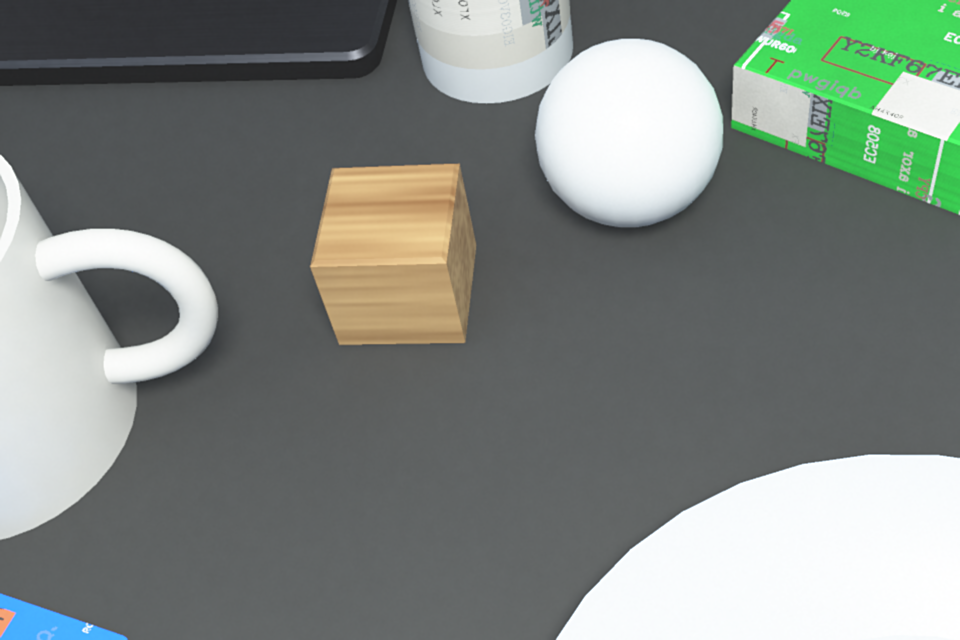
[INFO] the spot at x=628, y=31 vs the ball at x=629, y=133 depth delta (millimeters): 99
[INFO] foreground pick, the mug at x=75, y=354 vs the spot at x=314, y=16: mug at x=75, y=354
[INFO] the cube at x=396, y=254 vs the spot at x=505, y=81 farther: spot at x=505, y=81
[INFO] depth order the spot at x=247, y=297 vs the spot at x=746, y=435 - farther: spot at x=247, y=297
